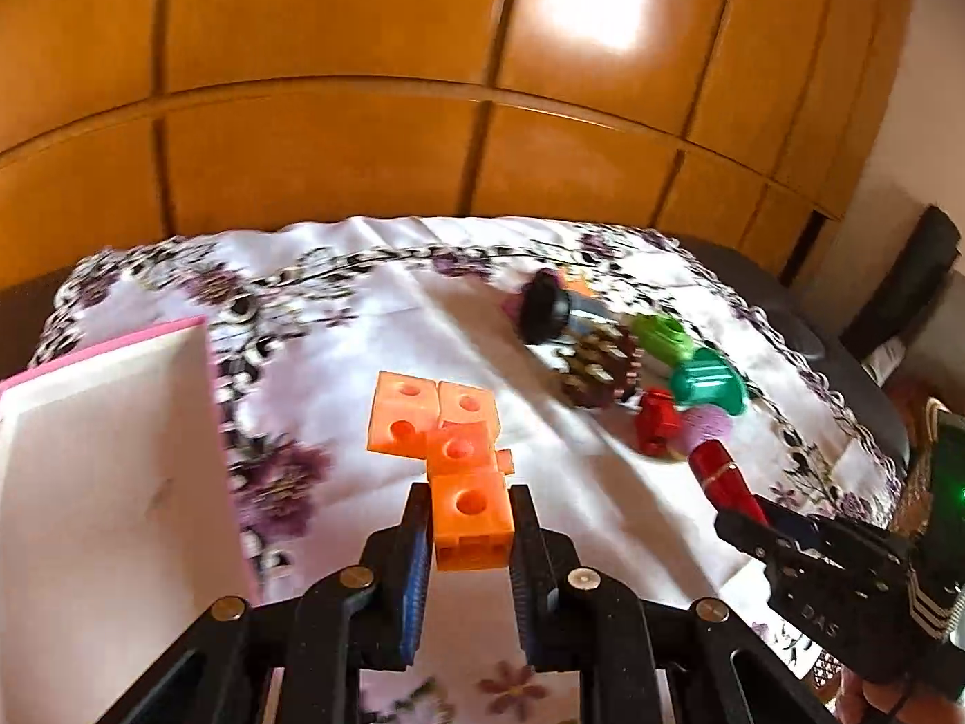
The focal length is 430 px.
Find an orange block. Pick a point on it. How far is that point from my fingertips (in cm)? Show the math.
Where the fingertips would meet: pixel (466, 496), depth: about 13.1 cm
Orange block: pixel (471, 512), depth: about 10.1 cm
Ahead = object depth - fingertip depth = 10.1 - 13.1 = -3.0 cm
Right of the fingertips: about 0.1 cm
Down from the fingertips: about -0.4 cm
Total distance = sqrt(ahead^2 + right^2 + down^2) = sqrt((-3.0)^2 + 0.1^2 + (-0.4)^2) = 3.0 cm
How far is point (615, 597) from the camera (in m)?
0.066
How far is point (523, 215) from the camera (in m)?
0.587
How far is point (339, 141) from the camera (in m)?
0.409
